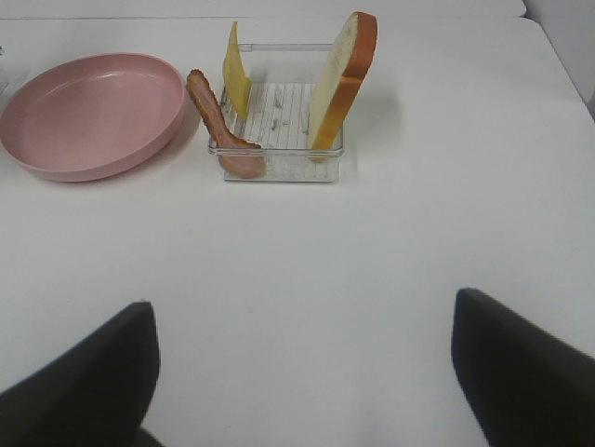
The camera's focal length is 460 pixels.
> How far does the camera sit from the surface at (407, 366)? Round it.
35 centimeters.
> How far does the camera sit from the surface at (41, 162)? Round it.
50 centimeters.
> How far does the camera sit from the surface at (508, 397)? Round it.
9 centimeters.
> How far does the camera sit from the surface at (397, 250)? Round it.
42 centimeters.
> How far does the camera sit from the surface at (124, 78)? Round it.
59 centimeters.
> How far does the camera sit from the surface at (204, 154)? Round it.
51 centimeters.
